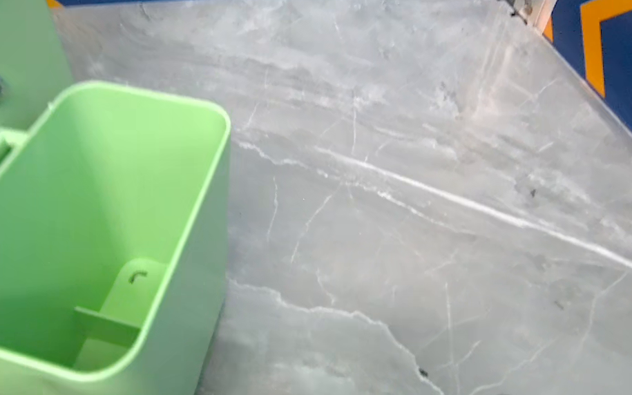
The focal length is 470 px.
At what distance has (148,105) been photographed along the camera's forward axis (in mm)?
152

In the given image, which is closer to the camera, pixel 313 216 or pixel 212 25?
pixel 313 216

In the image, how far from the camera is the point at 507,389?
0.703 ft

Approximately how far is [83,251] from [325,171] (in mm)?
149

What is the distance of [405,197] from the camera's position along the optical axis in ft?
0.91

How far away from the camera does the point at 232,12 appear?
396 millimetres

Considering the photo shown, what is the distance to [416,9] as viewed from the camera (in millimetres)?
413

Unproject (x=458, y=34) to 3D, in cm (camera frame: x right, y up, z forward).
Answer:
(11.4, 12.7, 39.2)

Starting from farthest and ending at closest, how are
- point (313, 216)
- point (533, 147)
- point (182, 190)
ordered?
point (533, 147), point (313, 216), point (182, 190)

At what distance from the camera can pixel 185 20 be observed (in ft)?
1.26

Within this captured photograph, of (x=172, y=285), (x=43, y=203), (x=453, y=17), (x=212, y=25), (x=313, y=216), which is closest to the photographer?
(x=172, y=285)

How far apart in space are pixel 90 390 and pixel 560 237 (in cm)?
24.3

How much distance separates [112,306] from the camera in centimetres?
20.5

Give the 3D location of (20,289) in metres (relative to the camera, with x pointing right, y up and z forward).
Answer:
(-0.097, -0.028, 0.142)

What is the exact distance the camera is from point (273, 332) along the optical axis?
21.9 centimetres

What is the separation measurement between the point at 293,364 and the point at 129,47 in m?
0.27

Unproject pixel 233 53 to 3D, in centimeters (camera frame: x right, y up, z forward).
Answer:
(-6.8, 10.8, 35.6)

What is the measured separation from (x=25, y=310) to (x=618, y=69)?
45.3 centimetres

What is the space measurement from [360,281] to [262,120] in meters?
0.13

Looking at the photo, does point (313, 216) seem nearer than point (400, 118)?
Yes

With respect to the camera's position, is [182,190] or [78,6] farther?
[78,6]

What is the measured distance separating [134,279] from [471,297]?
0.530 feet

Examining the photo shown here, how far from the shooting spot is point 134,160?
0.17 m
